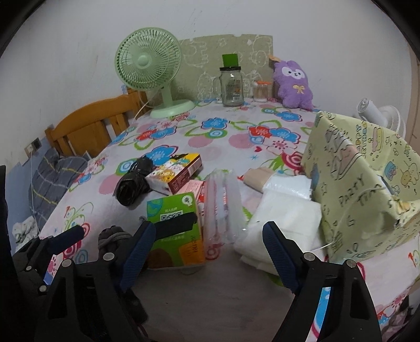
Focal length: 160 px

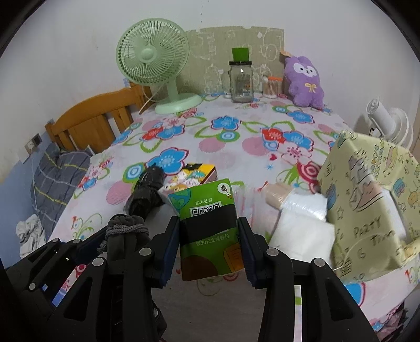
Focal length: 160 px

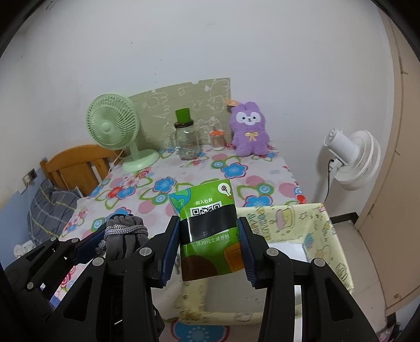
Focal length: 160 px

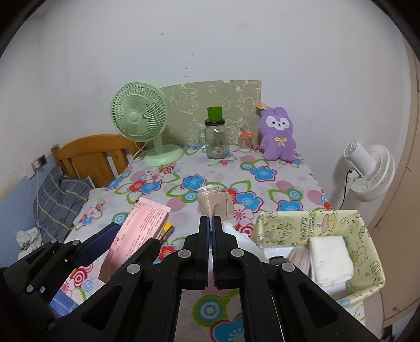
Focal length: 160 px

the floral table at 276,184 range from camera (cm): 43.8
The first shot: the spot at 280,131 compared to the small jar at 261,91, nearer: spot at 280,131
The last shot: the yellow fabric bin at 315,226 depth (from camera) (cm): 21.8
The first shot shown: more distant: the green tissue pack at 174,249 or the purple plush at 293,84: purple plush
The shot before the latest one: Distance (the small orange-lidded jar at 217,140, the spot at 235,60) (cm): 34.2
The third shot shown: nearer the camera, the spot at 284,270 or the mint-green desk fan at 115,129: spot at 284,270
